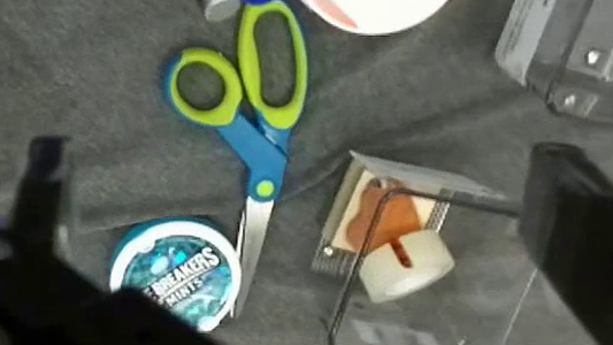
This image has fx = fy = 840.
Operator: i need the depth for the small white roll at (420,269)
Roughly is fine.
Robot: 52cm.
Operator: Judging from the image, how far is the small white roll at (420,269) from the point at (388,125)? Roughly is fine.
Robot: 9cm.
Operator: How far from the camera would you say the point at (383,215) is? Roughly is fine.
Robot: 52cm.
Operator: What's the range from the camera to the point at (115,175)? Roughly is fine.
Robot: 49cm.
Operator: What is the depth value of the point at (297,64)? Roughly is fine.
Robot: 49cm.
